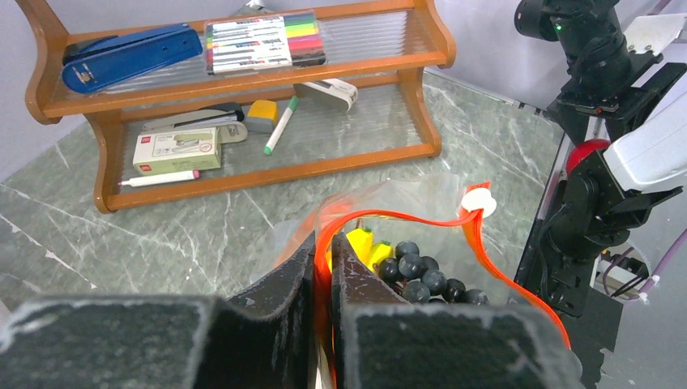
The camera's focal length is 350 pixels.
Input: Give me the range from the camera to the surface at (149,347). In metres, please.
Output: 0.032
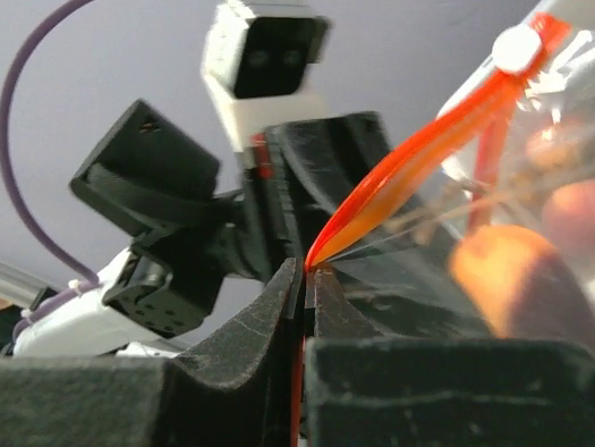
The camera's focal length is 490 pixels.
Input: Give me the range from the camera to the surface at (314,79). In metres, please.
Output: 0.639
